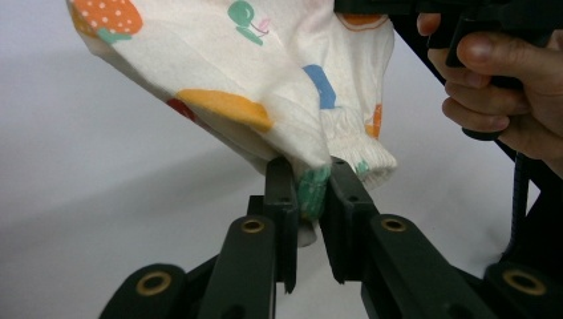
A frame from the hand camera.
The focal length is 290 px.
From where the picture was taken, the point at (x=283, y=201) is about 7.8 centimeters away.
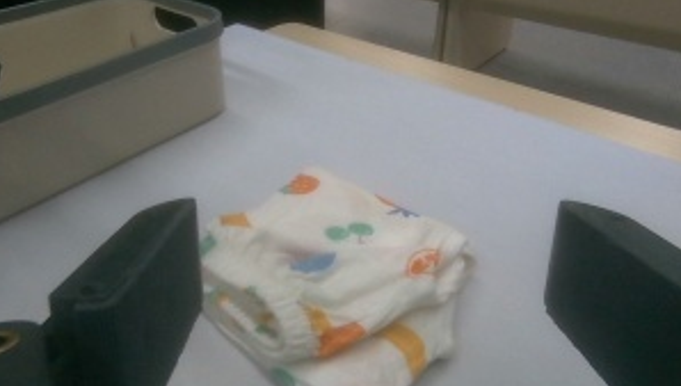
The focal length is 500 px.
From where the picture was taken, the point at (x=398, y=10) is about 276.7 centimeters away.
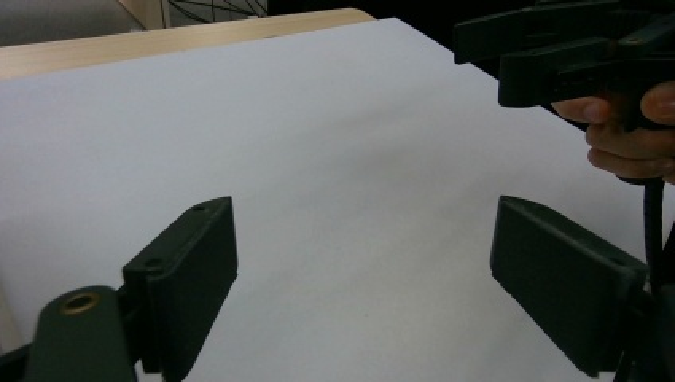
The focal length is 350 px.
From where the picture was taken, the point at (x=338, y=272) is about 25.6 centimeters away.
